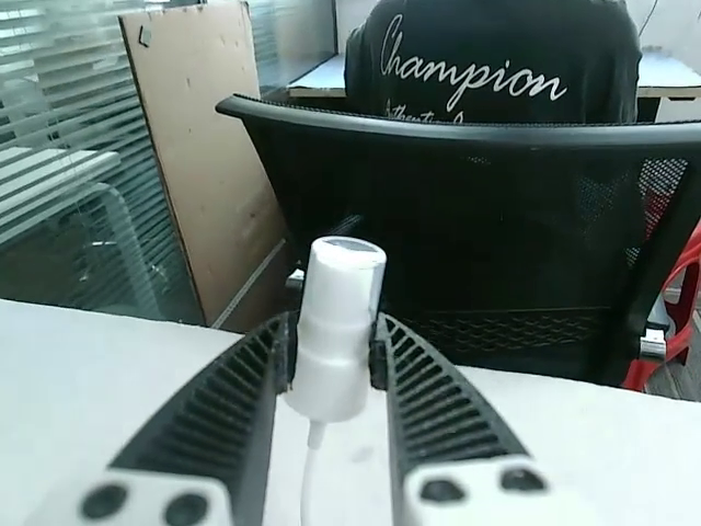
From the viewpoint of this photo, the spot at [338, 466] is 36.3 centimeters away.
The spot at [469, 452] is at a depth of 8.8 centimeters.
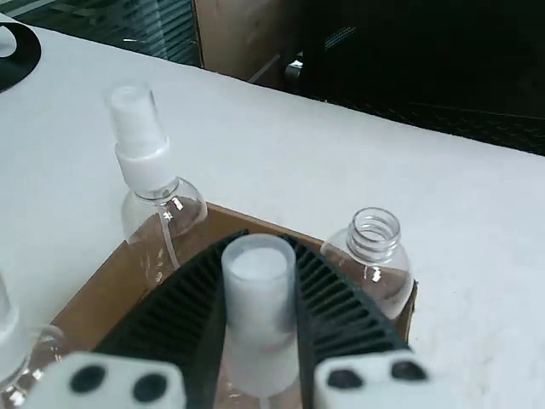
From the viewpoint of this photo, the cardboard box at [98, 294] is 21.8 centimeters away.
The spot at [48, 198] is at a depth of 30.5 centimeters.
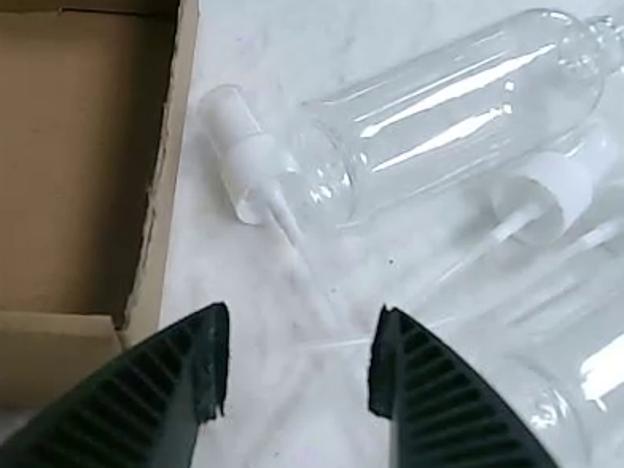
From the viewpoint of this photo, the spot at [599, 401] is 20.1 centimeters away.
The spot at [56, 86] is at a depth of 24.5 centimeters.
